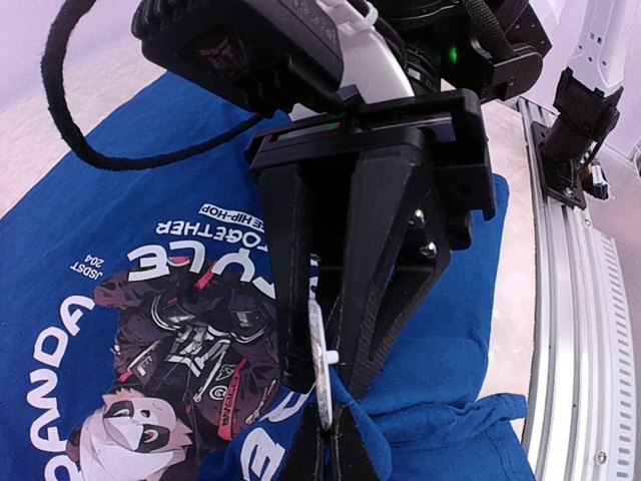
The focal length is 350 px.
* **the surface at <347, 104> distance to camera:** 12.4 cm
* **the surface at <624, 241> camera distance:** 34.3 cm
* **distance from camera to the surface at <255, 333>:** 21.8 cm
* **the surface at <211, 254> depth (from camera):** 25.2 cm
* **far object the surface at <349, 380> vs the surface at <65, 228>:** the surface at <65, 228>
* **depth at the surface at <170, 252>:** 24.8 cm
